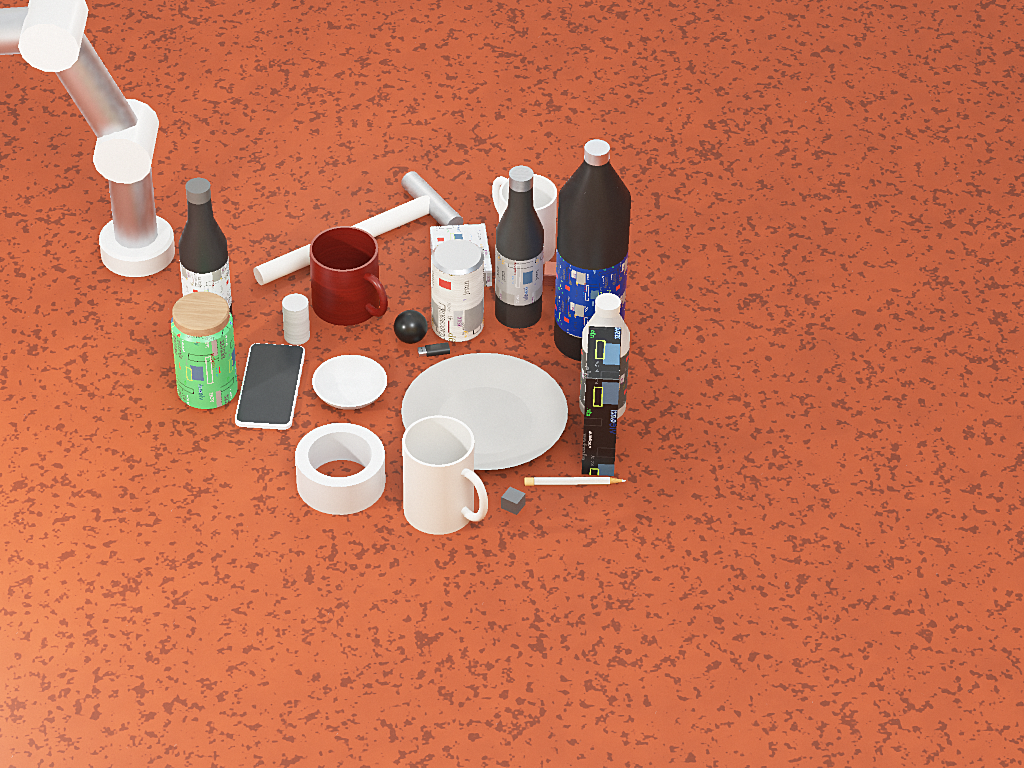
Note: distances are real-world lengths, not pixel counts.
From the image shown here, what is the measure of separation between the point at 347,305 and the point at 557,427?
0.329m

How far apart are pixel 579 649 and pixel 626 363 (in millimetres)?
395

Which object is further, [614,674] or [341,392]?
[341,392]

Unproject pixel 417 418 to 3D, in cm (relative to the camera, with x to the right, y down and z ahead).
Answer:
(-11.5, 4.2, 341.5)

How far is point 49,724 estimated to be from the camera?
3084 millimetres

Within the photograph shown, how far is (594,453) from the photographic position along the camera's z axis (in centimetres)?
334.3

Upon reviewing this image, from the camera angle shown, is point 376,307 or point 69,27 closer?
point 69,27

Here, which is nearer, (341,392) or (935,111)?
(341,392)

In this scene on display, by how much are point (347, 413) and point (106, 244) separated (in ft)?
1.379

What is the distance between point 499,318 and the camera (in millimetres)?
3557

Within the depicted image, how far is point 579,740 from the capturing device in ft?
10.098

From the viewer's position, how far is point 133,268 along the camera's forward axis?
359.6cm

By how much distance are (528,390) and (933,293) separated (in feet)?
1.836

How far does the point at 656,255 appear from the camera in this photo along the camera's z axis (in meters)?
3.657

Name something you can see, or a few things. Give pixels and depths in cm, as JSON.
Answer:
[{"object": "phone", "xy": [270, 386], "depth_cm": 345.9}, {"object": "bottle", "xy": [519, 255], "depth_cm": 346.6}]

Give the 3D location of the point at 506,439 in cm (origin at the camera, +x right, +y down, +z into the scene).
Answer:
(-0.7, 6.8, 340.5)

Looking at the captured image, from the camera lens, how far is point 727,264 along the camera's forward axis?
3646 millimetres

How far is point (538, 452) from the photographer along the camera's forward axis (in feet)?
11.049
